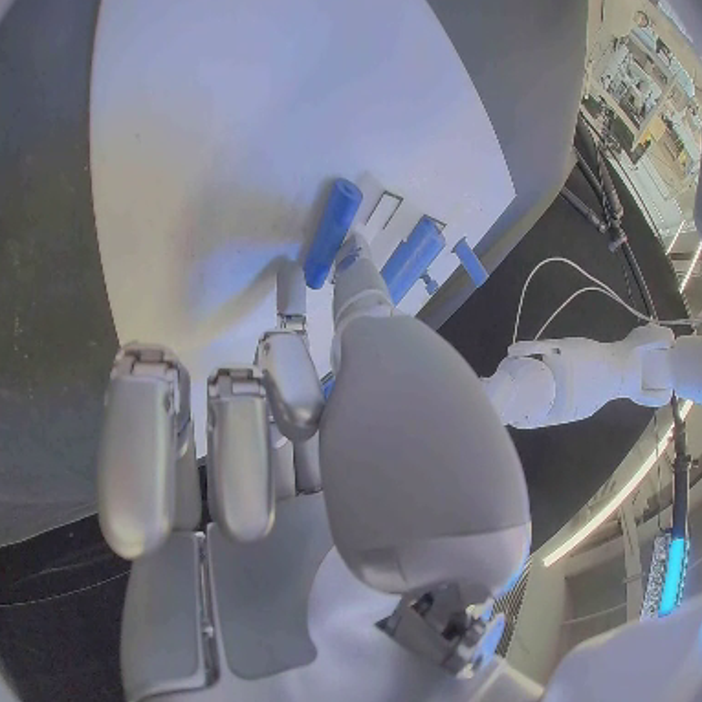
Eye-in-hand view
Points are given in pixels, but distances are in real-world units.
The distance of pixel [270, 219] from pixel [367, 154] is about 5 centimetres.
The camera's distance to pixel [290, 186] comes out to 9 centimetres.
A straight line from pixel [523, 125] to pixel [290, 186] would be 22 centimetres long.
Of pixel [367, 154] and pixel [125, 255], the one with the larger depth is pixel [367, 154].
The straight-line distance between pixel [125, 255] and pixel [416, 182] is 15 centimetres.
